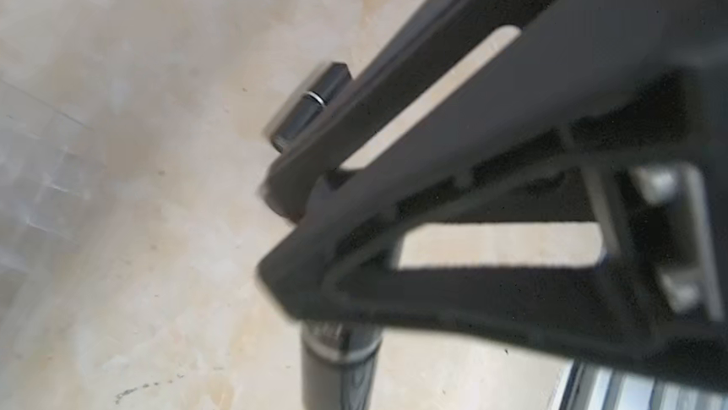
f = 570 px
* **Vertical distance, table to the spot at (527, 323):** 250 millimetres
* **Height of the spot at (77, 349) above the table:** 0 millimetres
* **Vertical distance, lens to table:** 333 millimetres
